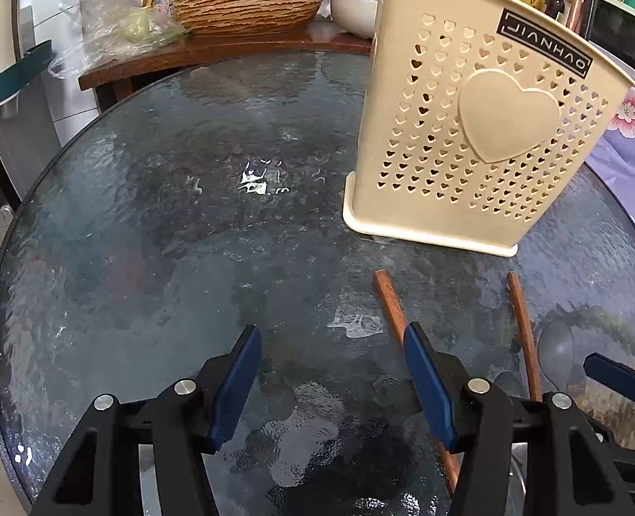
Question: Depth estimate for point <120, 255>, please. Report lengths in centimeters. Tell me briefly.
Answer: It's about 16.5 centimetres away.

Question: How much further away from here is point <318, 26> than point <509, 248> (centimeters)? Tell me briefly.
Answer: It's 44.0 centimetres farther away.

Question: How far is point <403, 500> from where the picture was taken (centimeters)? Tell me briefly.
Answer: Depth: 9.8 centimetres.

